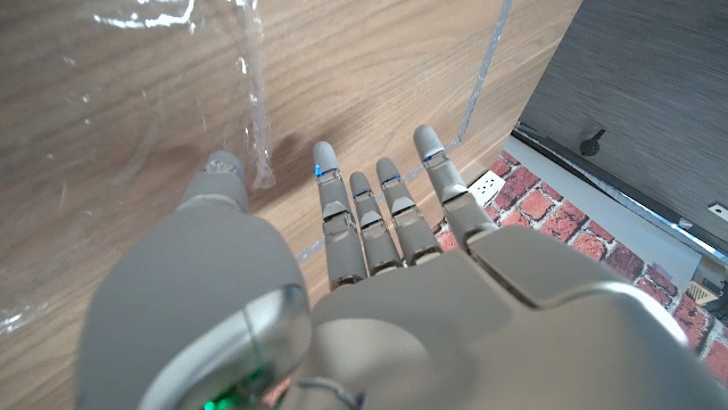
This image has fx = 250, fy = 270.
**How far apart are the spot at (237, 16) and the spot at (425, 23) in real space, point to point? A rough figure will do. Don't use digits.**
six inches

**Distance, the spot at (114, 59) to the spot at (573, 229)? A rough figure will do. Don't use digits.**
thirty-three inches

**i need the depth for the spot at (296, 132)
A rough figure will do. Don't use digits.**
seven inches

